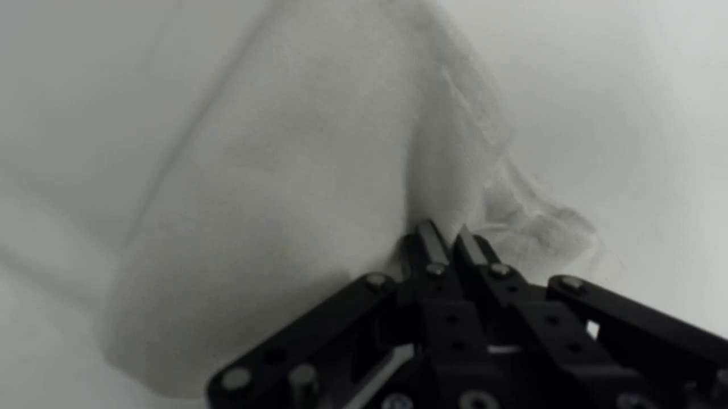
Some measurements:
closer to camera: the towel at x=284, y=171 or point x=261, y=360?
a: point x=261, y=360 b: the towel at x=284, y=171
a
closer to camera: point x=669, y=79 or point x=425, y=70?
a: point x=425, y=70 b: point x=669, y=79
a
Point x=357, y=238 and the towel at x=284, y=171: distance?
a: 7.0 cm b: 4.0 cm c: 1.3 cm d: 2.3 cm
b
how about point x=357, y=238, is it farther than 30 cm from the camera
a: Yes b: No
b
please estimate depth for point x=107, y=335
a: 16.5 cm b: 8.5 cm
a
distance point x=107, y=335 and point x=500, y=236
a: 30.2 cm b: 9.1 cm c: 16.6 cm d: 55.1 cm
c
